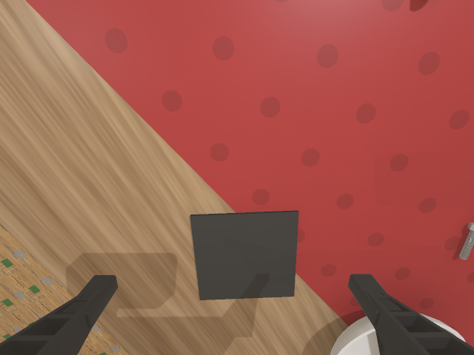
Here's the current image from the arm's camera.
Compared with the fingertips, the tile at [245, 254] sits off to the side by 0.9 centimeters right.
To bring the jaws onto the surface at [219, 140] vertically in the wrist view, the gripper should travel 5.3 centimeters up.
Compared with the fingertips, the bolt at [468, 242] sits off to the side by 18.7 centimeters right.
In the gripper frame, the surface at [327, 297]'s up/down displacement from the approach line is 8.8 centimeters down.
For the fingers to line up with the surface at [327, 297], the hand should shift 8.4 centimeters right.
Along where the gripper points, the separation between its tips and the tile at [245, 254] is 7.1 centimeters.
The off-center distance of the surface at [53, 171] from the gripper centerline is 13.0 centimeters left.
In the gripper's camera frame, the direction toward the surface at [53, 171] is up.
